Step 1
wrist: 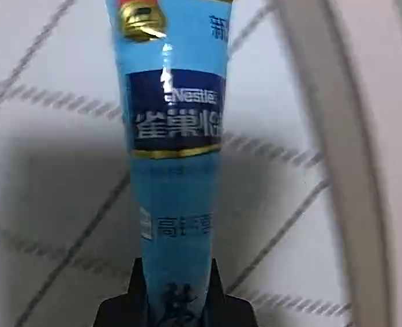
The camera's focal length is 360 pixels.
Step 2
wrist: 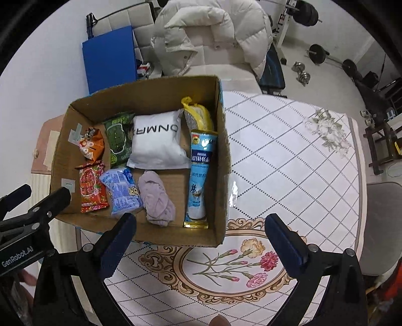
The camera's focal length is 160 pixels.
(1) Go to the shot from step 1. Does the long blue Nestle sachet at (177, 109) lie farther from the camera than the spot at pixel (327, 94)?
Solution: No
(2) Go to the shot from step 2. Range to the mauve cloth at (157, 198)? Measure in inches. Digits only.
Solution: 9.8
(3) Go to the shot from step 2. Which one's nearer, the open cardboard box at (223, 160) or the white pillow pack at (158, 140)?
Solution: open cardboard box
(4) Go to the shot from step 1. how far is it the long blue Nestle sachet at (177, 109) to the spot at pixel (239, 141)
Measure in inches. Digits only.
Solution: 2.4
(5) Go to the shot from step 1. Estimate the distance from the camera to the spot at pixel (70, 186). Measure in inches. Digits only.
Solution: 5.5
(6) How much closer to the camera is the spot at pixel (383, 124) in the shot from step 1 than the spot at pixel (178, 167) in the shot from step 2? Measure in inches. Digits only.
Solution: 4.9
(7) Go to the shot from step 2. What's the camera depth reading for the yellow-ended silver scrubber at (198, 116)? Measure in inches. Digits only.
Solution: 10.2
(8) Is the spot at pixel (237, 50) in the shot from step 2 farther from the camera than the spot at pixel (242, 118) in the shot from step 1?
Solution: Yes
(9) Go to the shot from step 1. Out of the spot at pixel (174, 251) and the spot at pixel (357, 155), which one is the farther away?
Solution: spot at pixel (357, 155)
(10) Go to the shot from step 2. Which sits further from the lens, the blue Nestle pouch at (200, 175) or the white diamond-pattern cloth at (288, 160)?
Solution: white diamond-pattern cloth
